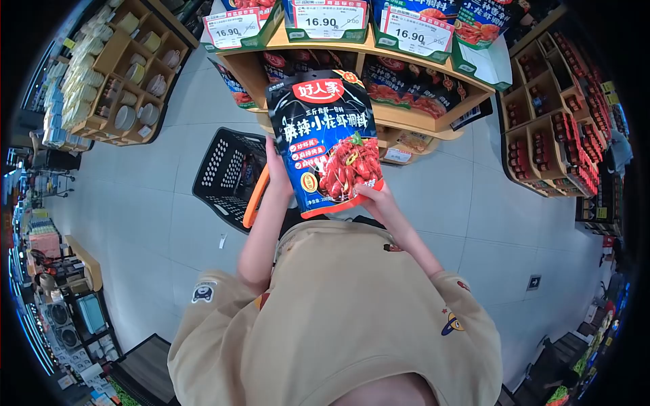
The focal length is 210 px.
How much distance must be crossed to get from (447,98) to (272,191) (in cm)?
62.6

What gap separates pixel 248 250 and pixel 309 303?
0.20 meters

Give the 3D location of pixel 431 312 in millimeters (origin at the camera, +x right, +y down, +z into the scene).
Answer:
(132, 122, 203)

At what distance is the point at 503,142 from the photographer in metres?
1.30

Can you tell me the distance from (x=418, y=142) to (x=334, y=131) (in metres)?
0.80

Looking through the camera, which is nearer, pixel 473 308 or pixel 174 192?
pixel 473 308

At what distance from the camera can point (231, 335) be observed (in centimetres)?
17.1

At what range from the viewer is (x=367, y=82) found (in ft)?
2.07

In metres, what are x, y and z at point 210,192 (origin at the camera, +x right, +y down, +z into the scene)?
(-0.645, -0.109, 1.076)

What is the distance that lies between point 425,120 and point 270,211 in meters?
0.70

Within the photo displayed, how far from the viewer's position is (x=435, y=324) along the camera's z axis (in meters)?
0.19

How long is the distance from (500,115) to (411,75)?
1.70 meters

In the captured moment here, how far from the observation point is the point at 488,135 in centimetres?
133.0

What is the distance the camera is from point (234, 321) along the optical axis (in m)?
0.20

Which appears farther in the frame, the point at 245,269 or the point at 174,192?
the point at 174,192

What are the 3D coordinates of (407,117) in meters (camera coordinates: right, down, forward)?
(0.338, -0.372, 0.712)

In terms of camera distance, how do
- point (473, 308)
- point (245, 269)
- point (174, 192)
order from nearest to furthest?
1. point (473, 308)
2. point (245, 269)
3. point (174, 192)

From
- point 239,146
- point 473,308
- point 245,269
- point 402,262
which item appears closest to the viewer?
point 473,308

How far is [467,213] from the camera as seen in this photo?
54.96 inches

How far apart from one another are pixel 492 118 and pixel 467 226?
105.2cm

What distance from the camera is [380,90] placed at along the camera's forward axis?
2.032ft

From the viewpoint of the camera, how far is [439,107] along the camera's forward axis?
0.59m
